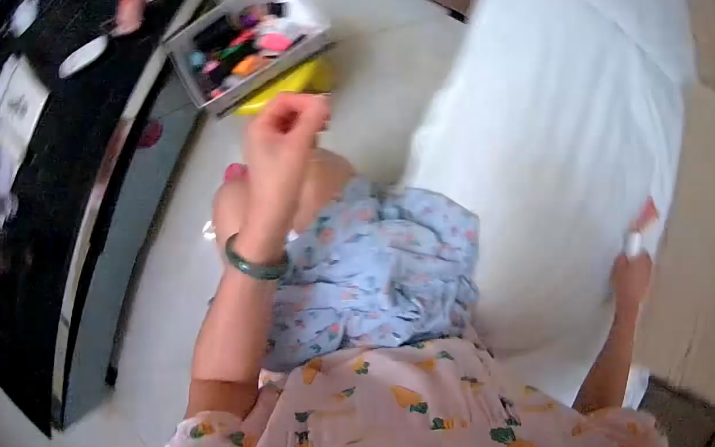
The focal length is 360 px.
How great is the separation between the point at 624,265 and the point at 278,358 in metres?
0.613

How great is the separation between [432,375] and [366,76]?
85.2cm

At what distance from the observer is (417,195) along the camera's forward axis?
55.4 cm

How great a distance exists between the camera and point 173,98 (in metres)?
0.729

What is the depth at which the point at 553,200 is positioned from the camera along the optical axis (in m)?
0.540

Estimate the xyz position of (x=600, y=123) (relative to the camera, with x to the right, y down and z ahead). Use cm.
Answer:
(46.6, -16.9, 54.4)

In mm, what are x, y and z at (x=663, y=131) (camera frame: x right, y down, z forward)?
(709, -172, 575)

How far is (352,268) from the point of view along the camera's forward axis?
472 mm

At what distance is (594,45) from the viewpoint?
0.537 metres

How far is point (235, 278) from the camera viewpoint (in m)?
0.324

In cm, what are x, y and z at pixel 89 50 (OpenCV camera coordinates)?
(-57.5, -33.8, 53.0)

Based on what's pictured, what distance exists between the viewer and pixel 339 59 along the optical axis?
37.92 inches

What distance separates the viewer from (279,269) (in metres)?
0.340

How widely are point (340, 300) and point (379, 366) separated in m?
0.110

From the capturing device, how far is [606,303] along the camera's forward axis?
0.517m
